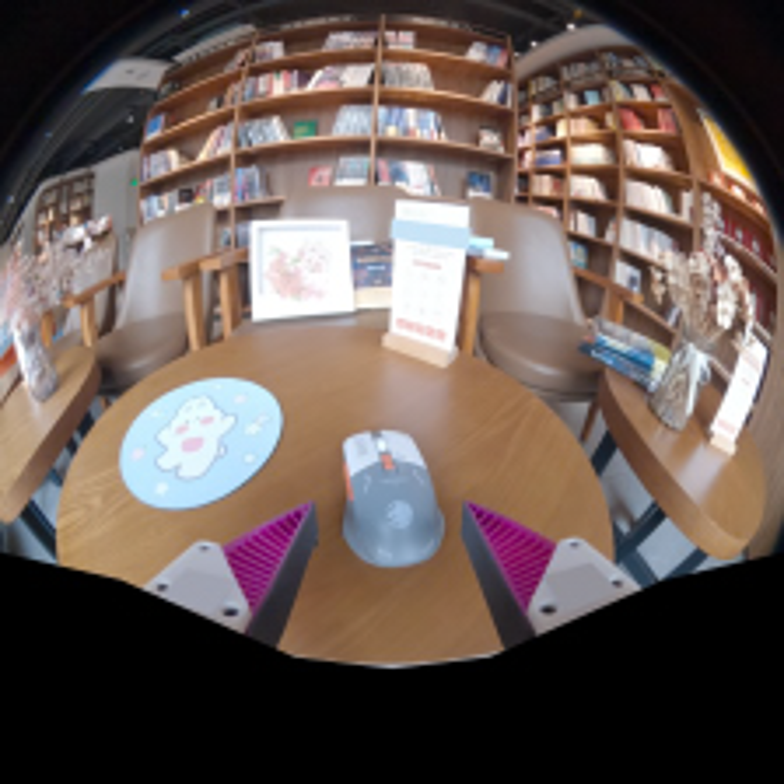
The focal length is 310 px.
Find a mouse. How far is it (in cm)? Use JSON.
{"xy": [393, 516], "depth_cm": 18.2}
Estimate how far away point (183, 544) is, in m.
0.170
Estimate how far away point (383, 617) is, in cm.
15.3
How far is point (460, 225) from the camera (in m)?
0.322
